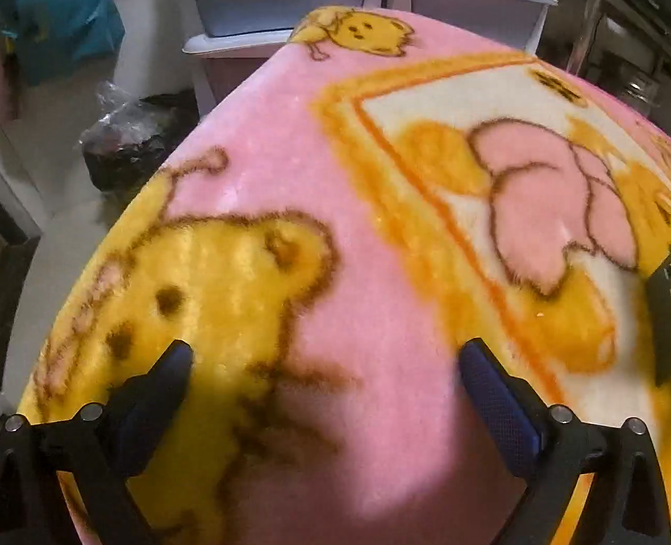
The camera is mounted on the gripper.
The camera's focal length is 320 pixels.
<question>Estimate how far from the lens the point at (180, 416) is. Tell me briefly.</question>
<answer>Looks like 0.09 meters.</answer>
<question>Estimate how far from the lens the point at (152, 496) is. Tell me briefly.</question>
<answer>Looks like 0.07 meters.</answer>
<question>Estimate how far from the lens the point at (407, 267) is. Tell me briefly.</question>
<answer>Looks like 0.13 meters.</answer>
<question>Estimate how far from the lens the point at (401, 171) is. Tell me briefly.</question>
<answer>Looks like 0.16 meters.</answer>
